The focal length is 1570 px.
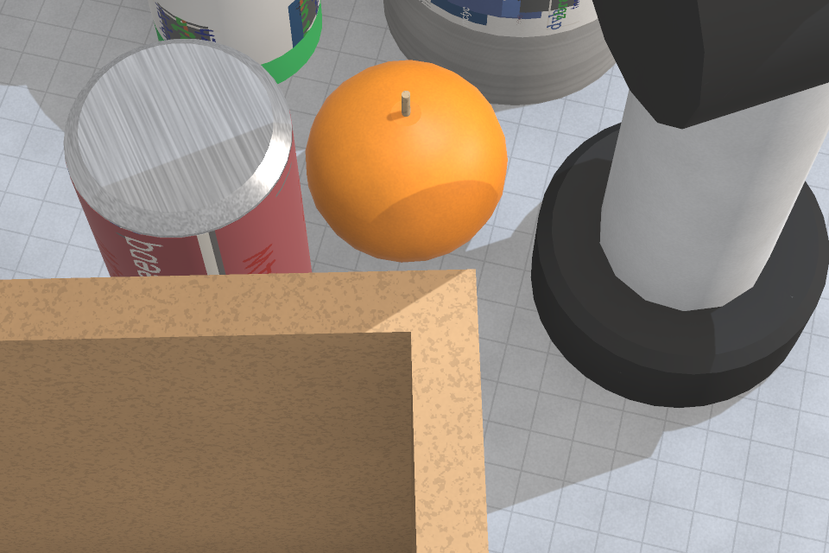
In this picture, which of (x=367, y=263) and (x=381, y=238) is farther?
(x=367, y=263)

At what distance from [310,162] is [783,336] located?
14.7cm

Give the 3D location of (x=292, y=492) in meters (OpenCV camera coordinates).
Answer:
(-0.030, 0.054, 0.390)

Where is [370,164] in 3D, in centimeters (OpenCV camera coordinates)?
(-1.3, -3.2, 45.1)

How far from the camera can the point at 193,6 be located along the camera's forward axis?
48.0 cm

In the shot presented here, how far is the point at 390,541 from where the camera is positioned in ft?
1.415

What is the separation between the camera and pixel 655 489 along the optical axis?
46.4cm

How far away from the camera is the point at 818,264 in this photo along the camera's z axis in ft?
1.501

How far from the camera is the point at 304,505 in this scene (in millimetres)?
400

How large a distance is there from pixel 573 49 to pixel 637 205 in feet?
0.323

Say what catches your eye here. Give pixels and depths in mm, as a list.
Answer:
- can [187, 164]: 358 mm

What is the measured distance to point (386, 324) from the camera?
11.87 inches

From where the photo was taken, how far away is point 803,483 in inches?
18.31

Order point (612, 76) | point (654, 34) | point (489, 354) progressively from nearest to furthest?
point (654, 34)
point (489, 354)
point (612, 76)

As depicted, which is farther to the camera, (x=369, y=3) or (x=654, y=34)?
(x=369, y=3)

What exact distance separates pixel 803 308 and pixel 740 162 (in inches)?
3.70

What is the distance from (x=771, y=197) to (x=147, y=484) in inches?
6.67

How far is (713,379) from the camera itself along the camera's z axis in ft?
1.482
